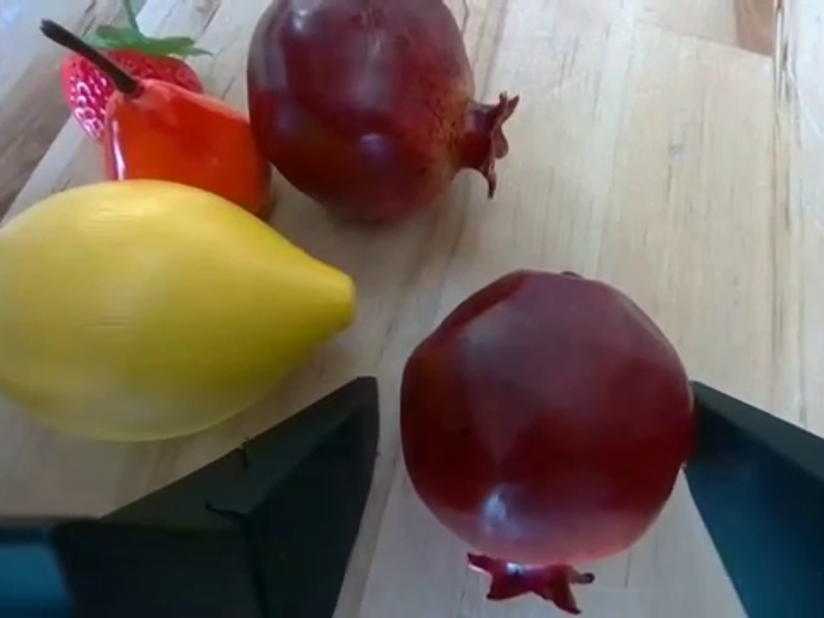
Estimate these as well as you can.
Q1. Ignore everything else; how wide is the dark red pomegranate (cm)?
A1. Approx. 4.6 cm.

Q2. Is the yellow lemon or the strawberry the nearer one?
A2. The yellow lemon.

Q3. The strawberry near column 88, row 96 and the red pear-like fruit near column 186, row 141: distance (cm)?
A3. Approx. 3.7 cm.

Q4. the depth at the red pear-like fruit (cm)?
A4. Approx. 10.7 cm.

